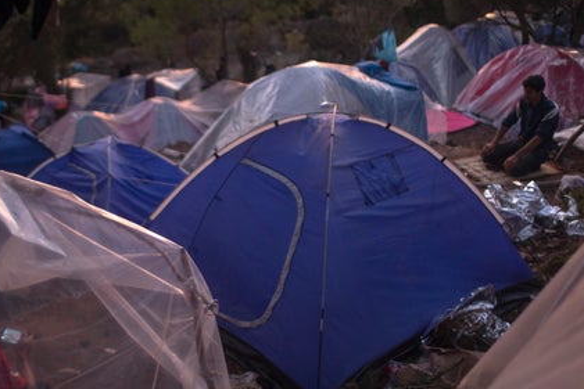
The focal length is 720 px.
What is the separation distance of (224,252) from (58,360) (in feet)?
7.64

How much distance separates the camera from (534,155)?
28.9 feet

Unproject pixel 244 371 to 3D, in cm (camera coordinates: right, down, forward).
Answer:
(-34, 129, 523)

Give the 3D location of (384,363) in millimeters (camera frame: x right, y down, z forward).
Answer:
(651, 1190, 5110)

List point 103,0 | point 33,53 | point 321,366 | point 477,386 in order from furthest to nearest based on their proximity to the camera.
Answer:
point 103,0 > point 33,53 > point 321,366 > point 477,386

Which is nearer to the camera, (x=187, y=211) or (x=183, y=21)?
(x=187, y=211)

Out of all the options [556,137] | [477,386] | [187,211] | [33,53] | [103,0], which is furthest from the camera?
[103,0]

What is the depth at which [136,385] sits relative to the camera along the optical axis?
3.55 metres

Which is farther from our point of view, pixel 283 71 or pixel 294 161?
pixel 283 71

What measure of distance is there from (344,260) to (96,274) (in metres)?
2.15

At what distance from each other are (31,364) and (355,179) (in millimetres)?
2910

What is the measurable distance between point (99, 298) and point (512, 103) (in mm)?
10728

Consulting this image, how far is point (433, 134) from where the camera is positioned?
12228mm

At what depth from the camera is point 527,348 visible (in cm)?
203

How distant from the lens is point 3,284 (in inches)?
129

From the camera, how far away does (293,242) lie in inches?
208

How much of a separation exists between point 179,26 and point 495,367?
64.6 feet

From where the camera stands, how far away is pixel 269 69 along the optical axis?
66.0 feet

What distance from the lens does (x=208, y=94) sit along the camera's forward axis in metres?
16.1

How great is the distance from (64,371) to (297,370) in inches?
77.3

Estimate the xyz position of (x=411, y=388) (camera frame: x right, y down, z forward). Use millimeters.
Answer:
(775, 1267, 4750)

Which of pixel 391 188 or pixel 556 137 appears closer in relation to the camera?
pixel 391 188

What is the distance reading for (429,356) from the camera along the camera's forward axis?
16.9ft
